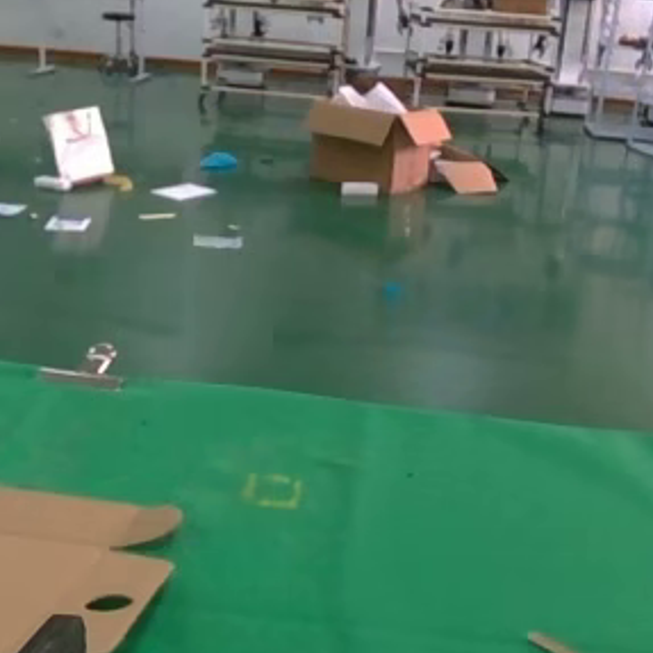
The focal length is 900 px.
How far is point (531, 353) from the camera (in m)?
2.344
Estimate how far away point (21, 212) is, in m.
3.350
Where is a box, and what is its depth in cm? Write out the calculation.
Position in the image: (358, 142)
Edge pixels: (312, 142), (430, 153)
Apparent span = √((430 - 312)² + (153 - 142)²) = 119 px
Physical span ≈ 52.4 cm
Distance from the camera = focal length × physical span / apparent span = 900 × 52.4 / 119 = 396.3 cm
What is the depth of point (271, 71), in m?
5.097
